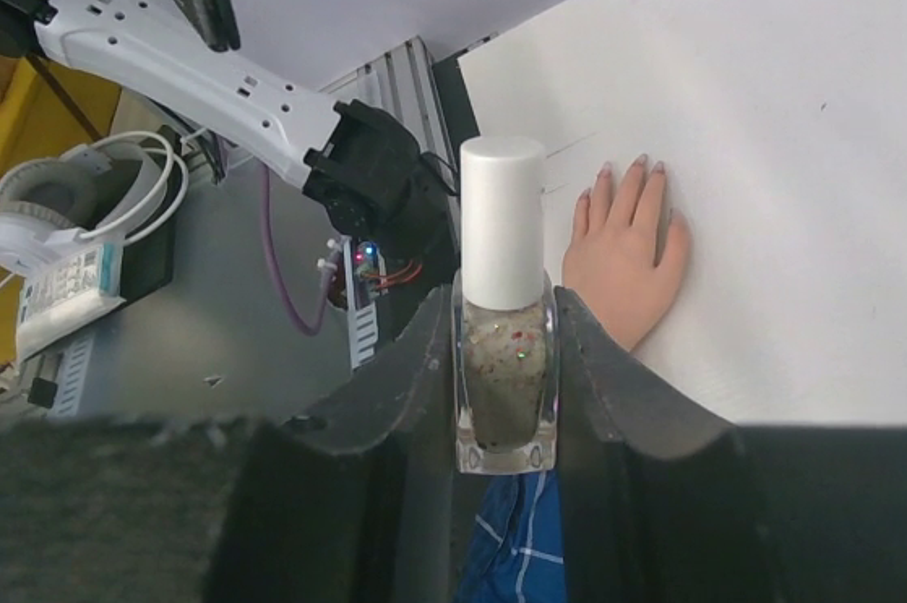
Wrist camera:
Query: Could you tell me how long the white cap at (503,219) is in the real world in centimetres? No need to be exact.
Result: roughly 3 cm
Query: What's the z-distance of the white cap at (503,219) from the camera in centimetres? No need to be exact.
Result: roughly 12 cm
